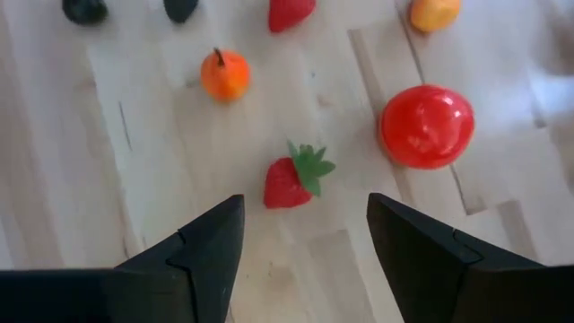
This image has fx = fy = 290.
Input: gripper aperture needed for the red ball at 427,116?
Output: 54mm.
